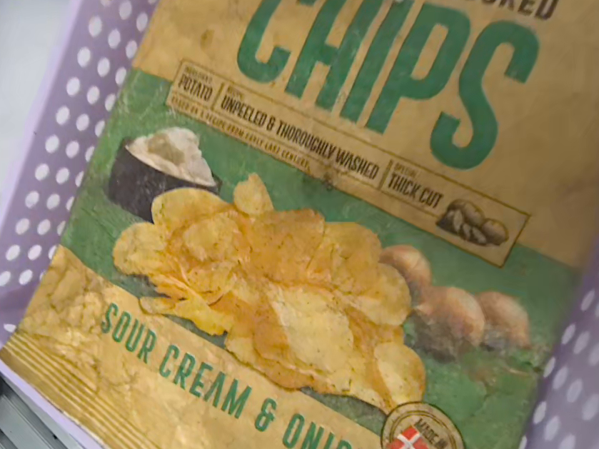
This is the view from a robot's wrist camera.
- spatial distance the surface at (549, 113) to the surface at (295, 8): 10.6 centimeters
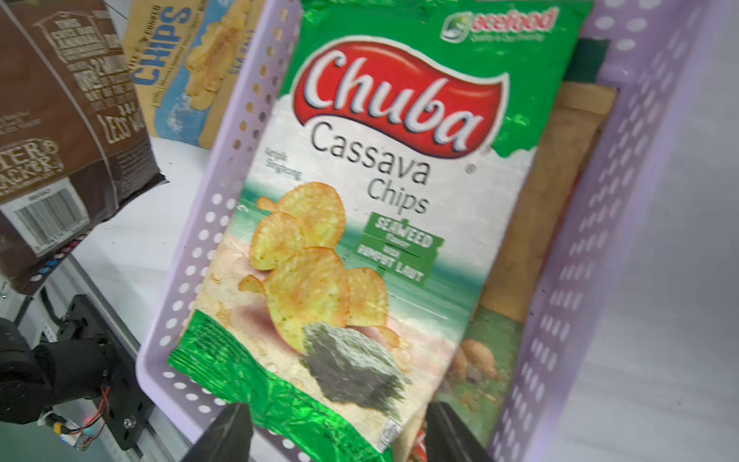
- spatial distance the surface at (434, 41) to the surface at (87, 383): 45.6 centimeters
